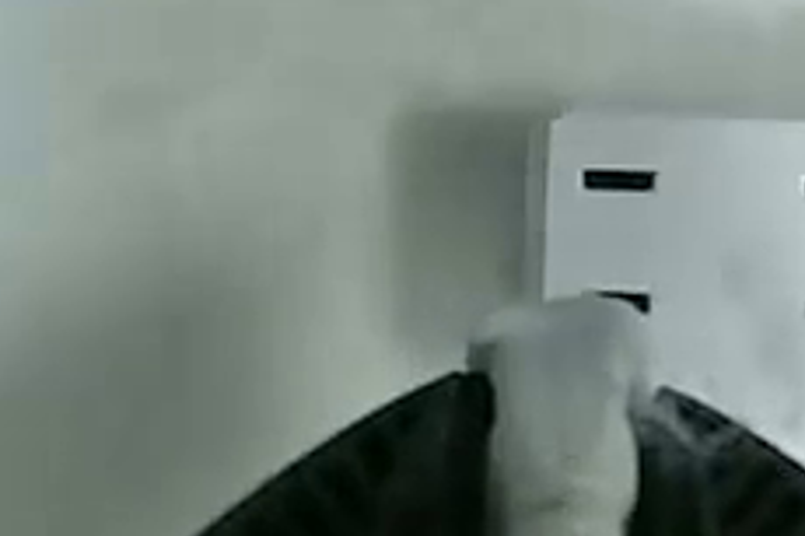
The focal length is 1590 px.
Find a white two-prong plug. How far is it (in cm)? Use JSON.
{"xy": [561, 411], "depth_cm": 12.8}
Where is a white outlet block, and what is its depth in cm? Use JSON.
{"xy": [775, 232], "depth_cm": 16.8}
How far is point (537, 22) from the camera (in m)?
0.179
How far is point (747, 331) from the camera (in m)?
0.167
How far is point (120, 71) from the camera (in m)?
0.177
